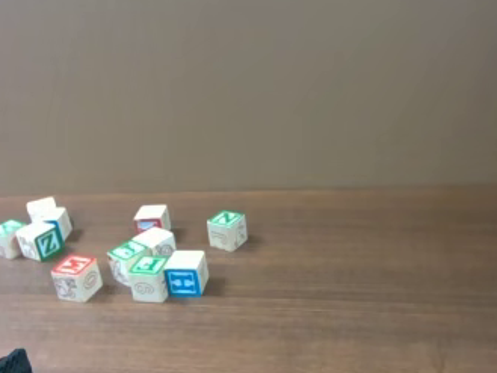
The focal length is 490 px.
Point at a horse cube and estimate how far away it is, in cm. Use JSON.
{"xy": [77, 278], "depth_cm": 43.5}
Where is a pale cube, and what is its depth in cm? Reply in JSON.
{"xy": [228, 224], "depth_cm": 49.8}
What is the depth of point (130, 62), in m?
0.588
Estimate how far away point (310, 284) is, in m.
0.444
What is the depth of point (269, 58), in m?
0.567
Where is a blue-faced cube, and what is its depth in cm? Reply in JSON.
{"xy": [188, 272], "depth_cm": 42.9}
